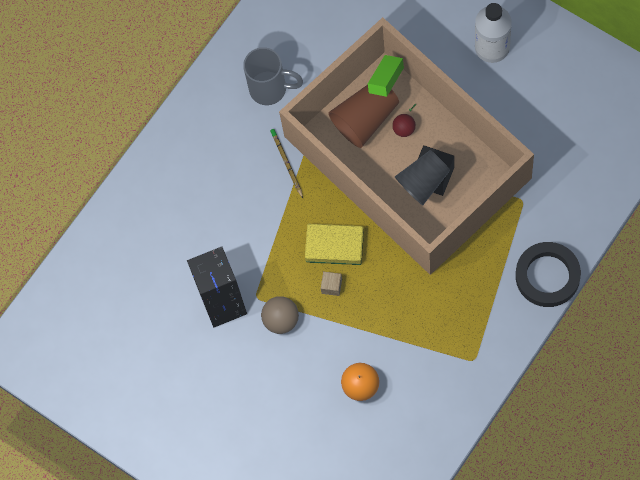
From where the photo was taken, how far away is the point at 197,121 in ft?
12.31

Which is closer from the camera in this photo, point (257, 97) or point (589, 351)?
point (257, 97)

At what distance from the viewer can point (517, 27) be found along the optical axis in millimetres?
3775

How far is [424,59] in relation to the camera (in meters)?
3.63

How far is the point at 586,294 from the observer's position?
13.917 ft

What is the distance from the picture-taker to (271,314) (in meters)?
3.55

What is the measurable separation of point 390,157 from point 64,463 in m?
1.02

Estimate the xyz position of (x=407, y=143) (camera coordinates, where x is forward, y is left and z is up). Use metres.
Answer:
(3.708, -0.160, 0.177)

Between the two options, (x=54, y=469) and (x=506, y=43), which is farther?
(x=54, y=469)

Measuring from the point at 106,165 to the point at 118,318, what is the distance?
0.83 m

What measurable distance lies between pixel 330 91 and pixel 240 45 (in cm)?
21.4

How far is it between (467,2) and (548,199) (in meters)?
0.42

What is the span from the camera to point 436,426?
3.53m

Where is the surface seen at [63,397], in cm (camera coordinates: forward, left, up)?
(359.4, 45.5, -28.0)

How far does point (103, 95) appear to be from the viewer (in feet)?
14.64

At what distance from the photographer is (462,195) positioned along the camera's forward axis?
3668 millimetres

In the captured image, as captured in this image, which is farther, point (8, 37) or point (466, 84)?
point (8, 37)
